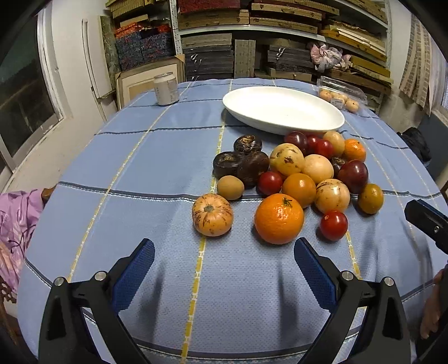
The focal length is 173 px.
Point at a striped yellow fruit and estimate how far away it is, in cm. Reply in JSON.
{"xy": [212, 214], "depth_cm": 14.9}
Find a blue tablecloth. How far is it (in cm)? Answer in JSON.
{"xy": [140, 173], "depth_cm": 23.4}
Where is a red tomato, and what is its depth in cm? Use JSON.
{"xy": [333, 225], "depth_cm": 13.6}
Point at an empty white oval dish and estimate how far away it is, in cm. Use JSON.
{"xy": [283, 109], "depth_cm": 35.1}
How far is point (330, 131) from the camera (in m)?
0.217
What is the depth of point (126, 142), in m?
0.298
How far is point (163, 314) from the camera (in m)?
0.114
